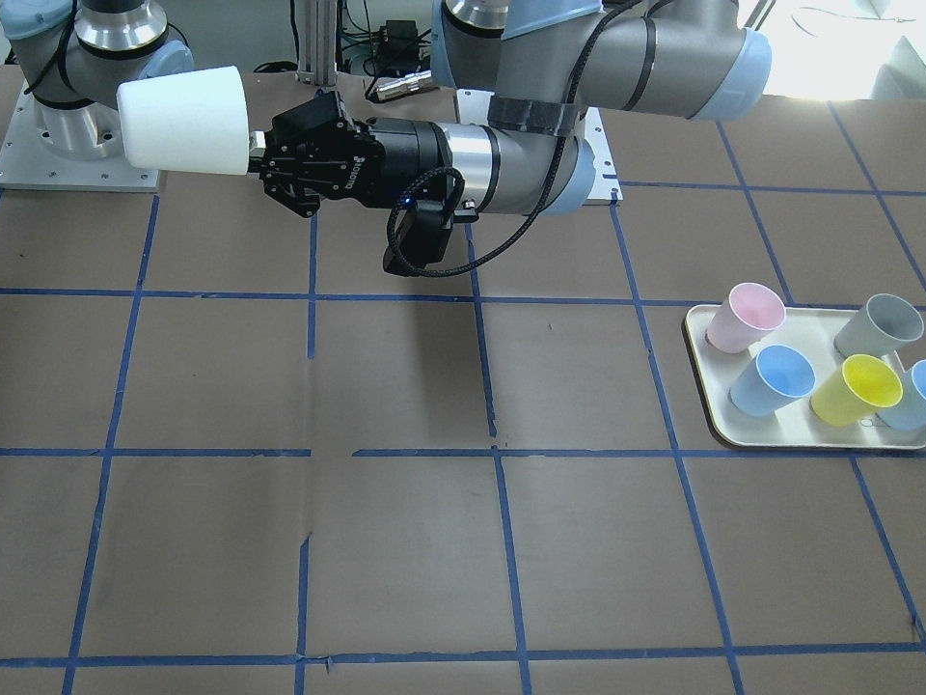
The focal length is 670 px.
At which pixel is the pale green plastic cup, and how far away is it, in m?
(192, 121), 0.467 m
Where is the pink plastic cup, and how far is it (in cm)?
(749, 311), 93.8 cm
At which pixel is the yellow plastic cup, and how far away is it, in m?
(861, 385), 0.882 m
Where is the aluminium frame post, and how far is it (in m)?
(317, 19), 1.092 m
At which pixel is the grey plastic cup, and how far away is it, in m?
(885, 324), 0.922 m
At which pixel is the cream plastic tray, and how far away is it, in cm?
(796, 388), 87.3 cm
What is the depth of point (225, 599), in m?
0.762
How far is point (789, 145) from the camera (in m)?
1.170
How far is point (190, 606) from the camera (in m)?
0.753
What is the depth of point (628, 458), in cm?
86.6
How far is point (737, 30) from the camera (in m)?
0.554
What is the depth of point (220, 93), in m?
0.472
